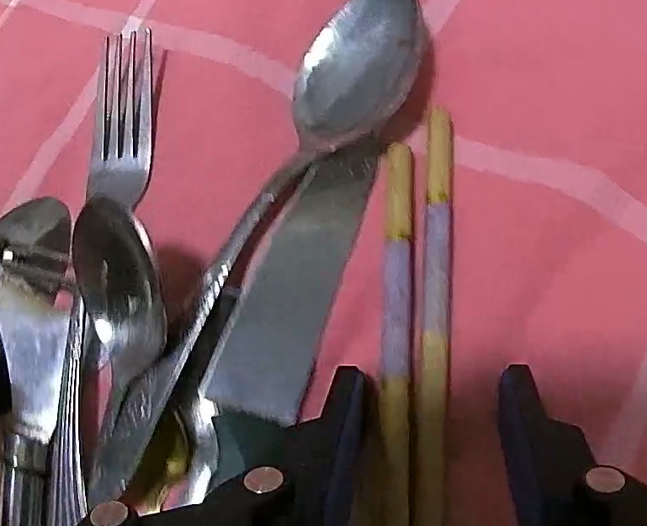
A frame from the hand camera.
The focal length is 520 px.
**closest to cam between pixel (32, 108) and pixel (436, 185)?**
Pixel (436, 185), I think.

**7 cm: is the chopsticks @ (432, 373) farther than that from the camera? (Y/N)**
Y.

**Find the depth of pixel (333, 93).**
Maybe 12.5 cm.

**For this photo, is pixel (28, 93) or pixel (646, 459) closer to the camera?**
It's pixel (646, 459).

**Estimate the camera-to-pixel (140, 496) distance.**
11.3 cm or so.

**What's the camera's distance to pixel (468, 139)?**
Estimated at 13.3 cm.

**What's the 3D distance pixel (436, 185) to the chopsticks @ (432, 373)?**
Around 4.6 cm, point to point.

